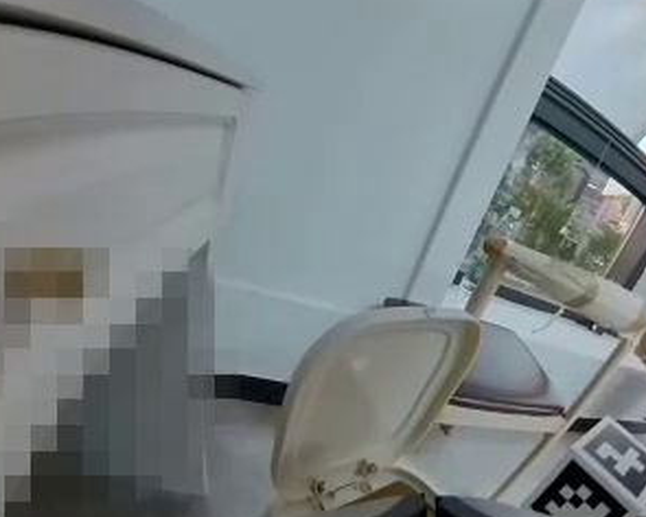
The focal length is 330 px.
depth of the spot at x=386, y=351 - 9.0 inches.
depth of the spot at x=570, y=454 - 5.7 inches.
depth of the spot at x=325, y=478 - 11.8 inches.
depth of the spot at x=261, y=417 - 33.7 inches.
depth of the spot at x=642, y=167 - 33.6 inches.
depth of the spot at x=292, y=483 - 10.6 inches.
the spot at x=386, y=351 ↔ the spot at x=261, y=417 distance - 29.7 inches.
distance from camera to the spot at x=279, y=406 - 35.4 inches.
